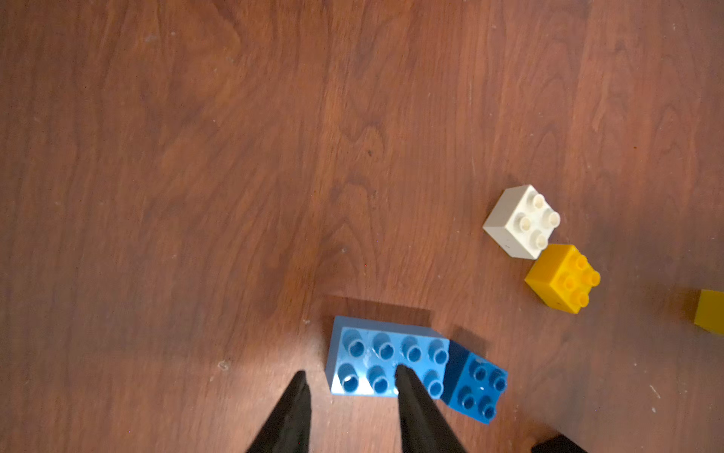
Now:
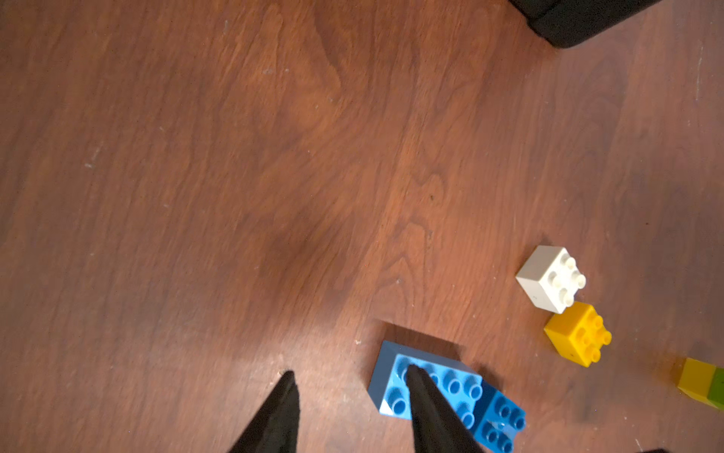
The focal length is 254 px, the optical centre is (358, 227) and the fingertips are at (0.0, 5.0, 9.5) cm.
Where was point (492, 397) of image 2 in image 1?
[465, 361]
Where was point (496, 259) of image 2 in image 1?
[457, 210]
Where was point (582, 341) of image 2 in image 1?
[564, 286]
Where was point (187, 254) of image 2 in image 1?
[92, 252]
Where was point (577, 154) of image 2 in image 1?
[540, 81]
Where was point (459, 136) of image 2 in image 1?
[392, 79]
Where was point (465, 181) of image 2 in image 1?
[407, 128]
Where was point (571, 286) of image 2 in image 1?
[544, 227]
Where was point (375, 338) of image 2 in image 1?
[326, 314]
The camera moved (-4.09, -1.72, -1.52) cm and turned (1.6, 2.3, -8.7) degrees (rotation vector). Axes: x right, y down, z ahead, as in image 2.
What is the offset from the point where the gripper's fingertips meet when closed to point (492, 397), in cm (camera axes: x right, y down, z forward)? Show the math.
Match in image 1: (465, 361)
Lens distortion: small
Corrected for the turn = (465, 361) rotated by (-1.6, -2.3, 8.7) degrees = (433, 382)
Shift in x = 433 − 492 = -59 px
Pixels from centre = 433 − 358 = 75 px
Depth = (focal length × move right − pixels from centre × move ahead) / shift = (254 × (-4.09) − 75 × (-1.52)) / (-59) = (-1038.86 − (-114)) / (-59) = -924.86 / (-59) = 15.7 cm
Right of the camera ≈ 8.3 cm
Down from the camera ≈ 9.9 cm
From the fingertips = (right, down, depth) − fingertips = (8.3, 9.9, 15.7) − (0.0, 5.0, 9.5) = (8.3, 4.9, 6.2) cm
If I closed now, would that point be between the fingertips? no
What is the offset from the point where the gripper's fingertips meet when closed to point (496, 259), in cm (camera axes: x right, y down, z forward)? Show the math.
Match in image 1: (457, 210)
Lens distortion: small
Corrected for the turn = (457, 210) rotated by (-1.6, -2.3, 8.7) degrees = (446, 231)
Shift in x = 446 − 496 = -50 px
Pixels from centre = 446 − 358 = 88 px
Depth = (focal length × move right − pixels from centre × move ahead) / shift = (254 × (-4.09) − 88 × (-1.52)) / (-50) = (-1038.86 − (-133.76)) / (-50) = -905.1 / (-50) = 18.1 cm
Right of the camera ≈ 9.8 cm
Down from the camera ≈ 2.1 cm
From the fingertips = (right, down, depth) − fingertips = (9.8, 2.1, 18.1) − (0.0, 5.0, 9.5) = (9.8, -2.9, 8.6) cm
If I closed now, would that point be between the fingertips? no
